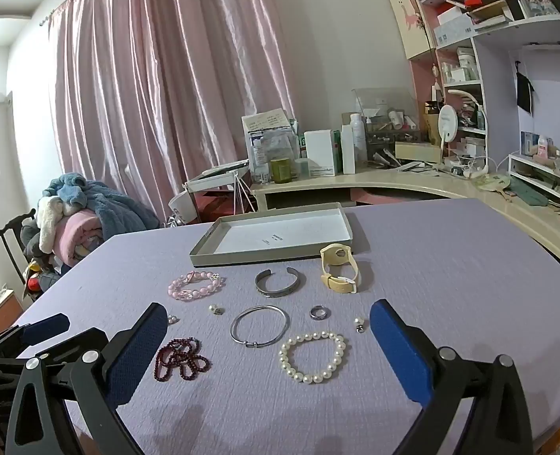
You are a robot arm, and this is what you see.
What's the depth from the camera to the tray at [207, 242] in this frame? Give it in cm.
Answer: approx. 51.0 cm
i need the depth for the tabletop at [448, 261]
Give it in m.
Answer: approx. 0.323 m
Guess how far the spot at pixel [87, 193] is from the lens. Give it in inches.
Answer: approx. 38.9 in
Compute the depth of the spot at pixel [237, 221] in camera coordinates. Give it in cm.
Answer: approx. 59.9 cm
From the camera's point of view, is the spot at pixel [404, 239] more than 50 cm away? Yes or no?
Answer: no
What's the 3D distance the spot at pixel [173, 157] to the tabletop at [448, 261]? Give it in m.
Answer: approx. 1.275 m
